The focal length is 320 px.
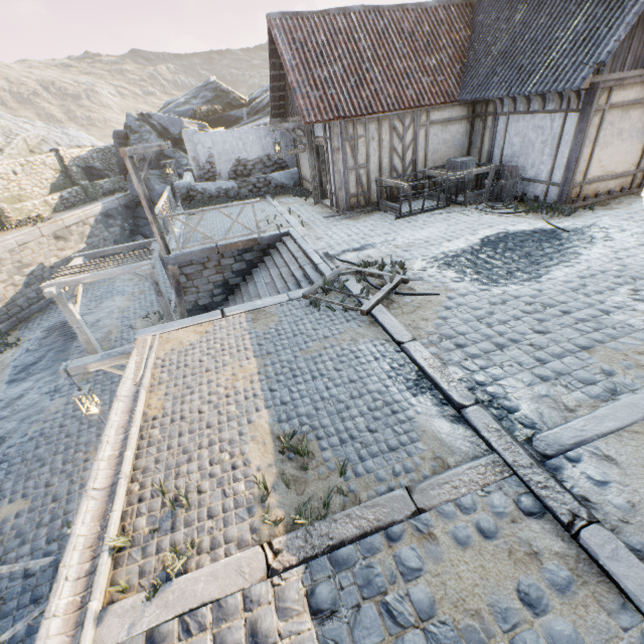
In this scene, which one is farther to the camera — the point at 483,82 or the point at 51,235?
the point at 51,235

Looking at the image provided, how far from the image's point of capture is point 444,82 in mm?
10844

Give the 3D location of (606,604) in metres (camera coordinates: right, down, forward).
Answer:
(2.06, 2.04, 2.33)

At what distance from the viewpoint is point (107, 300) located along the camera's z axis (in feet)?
51.9

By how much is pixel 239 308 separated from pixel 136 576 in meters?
4.61

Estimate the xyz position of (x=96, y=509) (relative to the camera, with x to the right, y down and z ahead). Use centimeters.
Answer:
(-236, 196, 336)

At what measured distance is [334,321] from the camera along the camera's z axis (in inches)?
233

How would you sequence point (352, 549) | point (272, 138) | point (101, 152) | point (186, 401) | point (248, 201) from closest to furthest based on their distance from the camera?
1. point (352, 549)
2. point (186, 401)
3. point (248, 201)
4. point (272, 138)
5. point (101, 152)

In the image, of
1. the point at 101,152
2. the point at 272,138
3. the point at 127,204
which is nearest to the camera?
the point at 272,138

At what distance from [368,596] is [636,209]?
11420mm

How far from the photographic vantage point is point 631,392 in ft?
12.5

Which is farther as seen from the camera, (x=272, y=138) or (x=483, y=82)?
(x=272, y=138)

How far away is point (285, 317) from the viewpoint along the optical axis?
6.23 meters

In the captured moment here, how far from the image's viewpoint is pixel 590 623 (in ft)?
7.40

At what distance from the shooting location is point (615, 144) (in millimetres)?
8750

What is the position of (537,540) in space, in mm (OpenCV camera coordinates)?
(1808, 1833, 2697)

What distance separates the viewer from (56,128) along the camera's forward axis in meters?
28.8

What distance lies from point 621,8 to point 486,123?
407 centimetres

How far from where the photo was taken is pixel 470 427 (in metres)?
3.71

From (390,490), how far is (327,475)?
0.67 m

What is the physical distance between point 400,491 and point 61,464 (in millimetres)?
8840

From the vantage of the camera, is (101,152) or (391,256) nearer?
(391,256)

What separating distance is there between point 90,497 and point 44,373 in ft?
34.9
